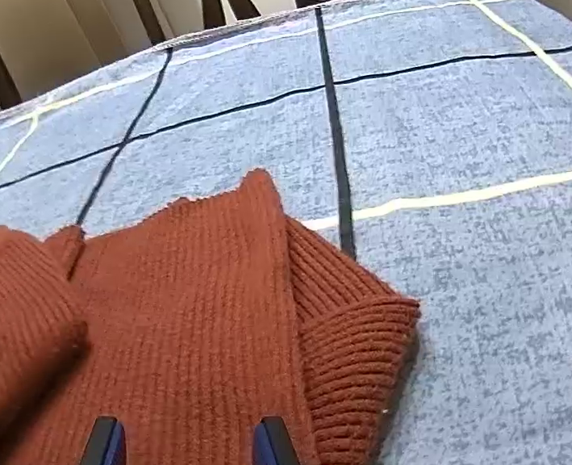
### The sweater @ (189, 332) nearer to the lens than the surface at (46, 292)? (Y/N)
Y

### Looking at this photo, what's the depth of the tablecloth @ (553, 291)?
16.3 centimetres

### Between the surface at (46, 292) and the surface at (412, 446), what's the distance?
15.9 centimetres

